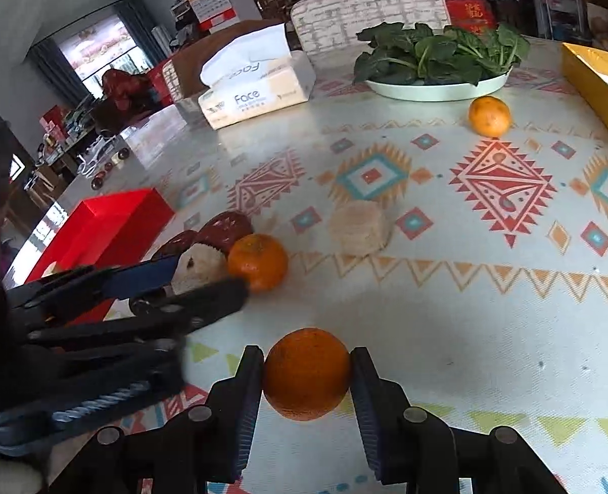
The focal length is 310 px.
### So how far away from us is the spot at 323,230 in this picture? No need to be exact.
The range from the camera to the spot at 323,230 is 8 in.

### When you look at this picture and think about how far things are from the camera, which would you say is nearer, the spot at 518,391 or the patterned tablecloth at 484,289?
Between the spot at 518,391 and the patterned tablecloth at 484,289, the one closer to the camera is the spot at 518,391.

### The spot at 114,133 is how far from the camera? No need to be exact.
The spot at 114,133 sits 116 in from the camera.

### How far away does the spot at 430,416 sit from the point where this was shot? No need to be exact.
The depth at the spot at 430,416 is 3 in.

